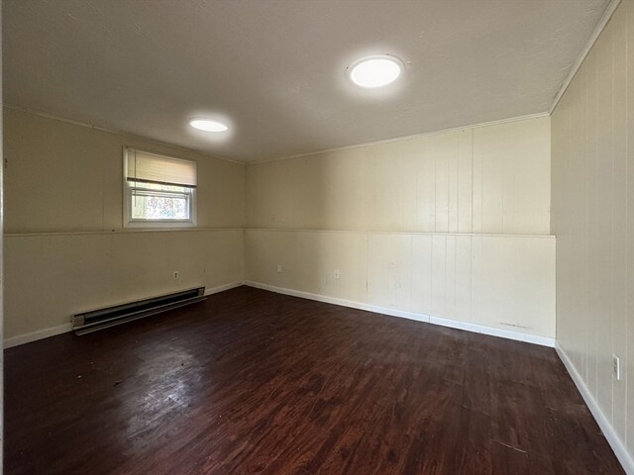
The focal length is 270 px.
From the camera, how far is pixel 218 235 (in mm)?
4840

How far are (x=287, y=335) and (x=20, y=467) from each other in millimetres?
1994

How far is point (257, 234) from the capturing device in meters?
5.18

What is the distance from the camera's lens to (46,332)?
9.51ft

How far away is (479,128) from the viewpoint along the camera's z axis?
124 inches

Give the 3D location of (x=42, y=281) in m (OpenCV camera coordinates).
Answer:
(-2.91, 0.47, 2.88)

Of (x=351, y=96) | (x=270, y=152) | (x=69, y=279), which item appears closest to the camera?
(x=351, y=96)

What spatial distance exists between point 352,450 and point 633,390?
4.75ft

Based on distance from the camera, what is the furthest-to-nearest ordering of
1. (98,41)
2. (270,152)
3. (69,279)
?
1. (270,152)
2. (69,279)
3. (98,41)

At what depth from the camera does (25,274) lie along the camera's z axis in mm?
2773

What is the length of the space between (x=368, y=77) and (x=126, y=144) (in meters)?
3.26

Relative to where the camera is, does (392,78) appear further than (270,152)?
No

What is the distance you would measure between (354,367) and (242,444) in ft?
3.61

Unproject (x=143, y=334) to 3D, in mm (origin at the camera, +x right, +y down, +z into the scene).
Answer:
(-1926, 1081, 3008)

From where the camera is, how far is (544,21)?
160 cm

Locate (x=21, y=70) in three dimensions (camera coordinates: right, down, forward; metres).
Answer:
(-2.31, -1.30, 2.12)

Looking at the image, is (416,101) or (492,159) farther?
(492,159)

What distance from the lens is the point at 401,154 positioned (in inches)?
145

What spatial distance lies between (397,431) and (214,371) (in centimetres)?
149

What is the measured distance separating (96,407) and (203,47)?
2.55 m

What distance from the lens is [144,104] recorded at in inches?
106

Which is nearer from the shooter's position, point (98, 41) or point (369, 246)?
point (98, 41)

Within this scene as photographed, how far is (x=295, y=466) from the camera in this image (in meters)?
1.41
